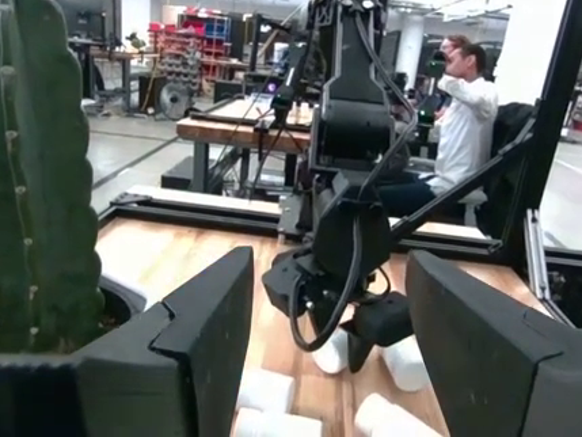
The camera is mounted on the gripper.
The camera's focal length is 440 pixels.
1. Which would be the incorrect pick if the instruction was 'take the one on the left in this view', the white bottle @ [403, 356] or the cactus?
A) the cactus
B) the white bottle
B
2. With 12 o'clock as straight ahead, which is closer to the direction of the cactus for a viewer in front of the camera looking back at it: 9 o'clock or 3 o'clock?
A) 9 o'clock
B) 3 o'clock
B
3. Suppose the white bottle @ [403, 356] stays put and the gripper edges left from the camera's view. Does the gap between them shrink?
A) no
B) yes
A
